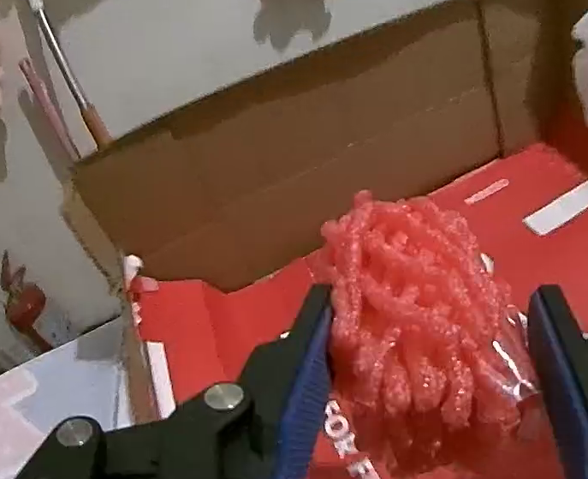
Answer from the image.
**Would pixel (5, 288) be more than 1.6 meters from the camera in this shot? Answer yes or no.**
no

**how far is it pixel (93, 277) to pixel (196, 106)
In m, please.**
1.185 meters

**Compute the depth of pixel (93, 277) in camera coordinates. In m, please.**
1.355 meters

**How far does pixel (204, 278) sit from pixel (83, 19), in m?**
0.891 meters

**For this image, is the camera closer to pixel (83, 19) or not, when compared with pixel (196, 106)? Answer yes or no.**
no

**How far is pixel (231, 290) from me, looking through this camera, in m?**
0.373 meters

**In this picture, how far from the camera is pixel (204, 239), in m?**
0.343 meters

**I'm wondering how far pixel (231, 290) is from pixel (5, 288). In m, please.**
1.131 meters

